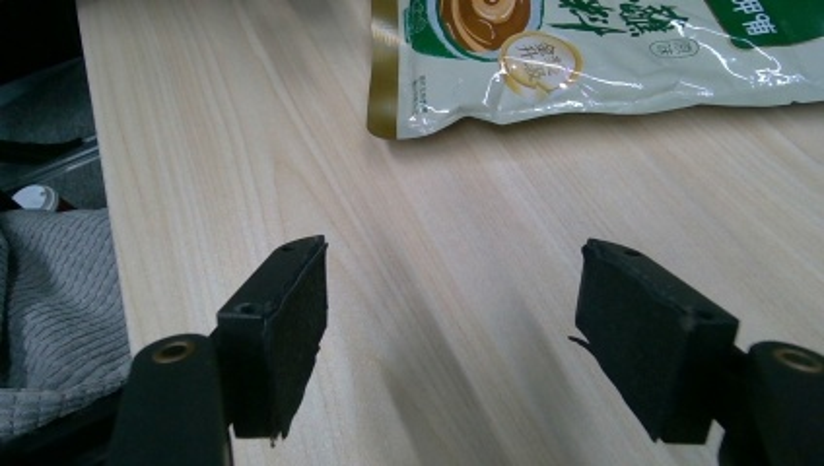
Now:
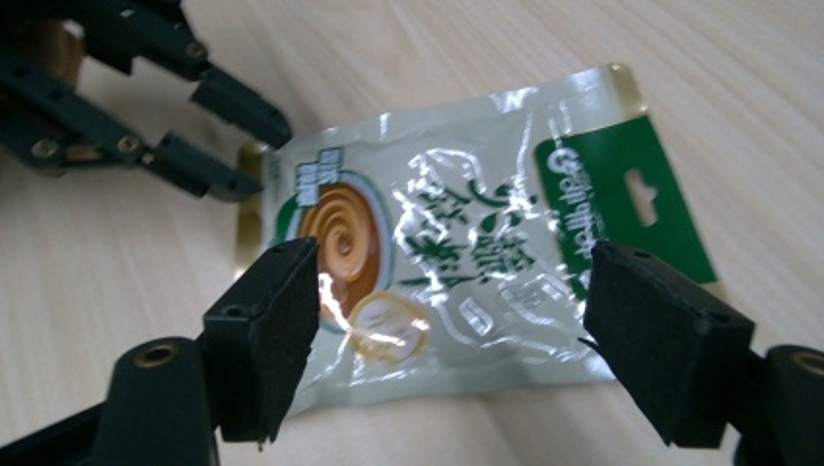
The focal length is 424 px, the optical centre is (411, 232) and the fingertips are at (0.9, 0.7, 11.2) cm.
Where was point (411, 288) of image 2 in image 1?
[562, 30]
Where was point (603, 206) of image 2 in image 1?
out of view
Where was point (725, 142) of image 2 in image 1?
out of view
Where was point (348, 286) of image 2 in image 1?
[496, 27]
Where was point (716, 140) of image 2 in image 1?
out of view
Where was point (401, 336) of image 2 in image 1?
[556, 63]
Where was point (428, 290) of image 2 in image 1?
[580, 33]
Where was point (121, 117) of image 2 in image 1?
out of view
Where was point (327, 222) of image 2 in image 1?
out of view
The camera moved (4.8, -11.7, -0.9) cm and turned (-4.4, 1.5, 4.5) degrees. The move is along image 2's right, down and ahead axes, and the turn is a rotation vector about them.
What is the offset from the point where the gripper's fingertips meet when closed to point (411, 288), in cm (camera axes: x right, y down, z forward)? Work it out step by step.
Match in image 1: (562, 30)
Lens distortion: small
Corrected for the turn = (562, 30) rotated by (4.4, -1.5, -4.5) degrees = (538, -21)
Disparity in y = -21 - 288 = -309 px
Pixels from centre = -21 - 232 = -253 px
Depth = (focal length * move down - pixels from centre * move ahead) / disparity = (424 * (-11.7) - (-253) * (-0.9)) / (-309) = (-4960.8 - 227.7) / (-309) = -5188.5 / (-309) = 16.8 cm
Right of the camera = (x - centre x) * depth / focal length = (411 - 411) * 16.8 / 424 = 0.0 cm
Down from the camera = (y - centre y) * depth / focal length = (288 - 232) * 16.8 / 424 = 2.2 cm
From the fingertips = (right, down, depth) - fingertips = (0.0, 2.2, 16.8) - (0.9, 0.7, 11.2) = (-0.9, 1.5, 5.6) cm
Between the fingers? no
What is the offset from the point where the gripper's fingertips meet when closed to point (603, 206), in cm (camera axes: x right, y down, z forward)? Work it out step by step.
Match in image 1: out of view, so can't triangulate
Depth: about 17.5 cm
Right of the camera = (x - centre x) * depth / focal length = (603 - 411) * 17.5 / 424 = 7.9 cm
Down from the camera = (y - centre y) * depth / focal length = (206 - 232) * 17.5 / 424 = -1.1 cm
From the fingertips = (right, down, depth) - fingertips = (7.9, -1.1, 17.5) - (0.9, 0.7, 11.2) = (7.0, -1.8, 6.3) cm
Between the fingers? no
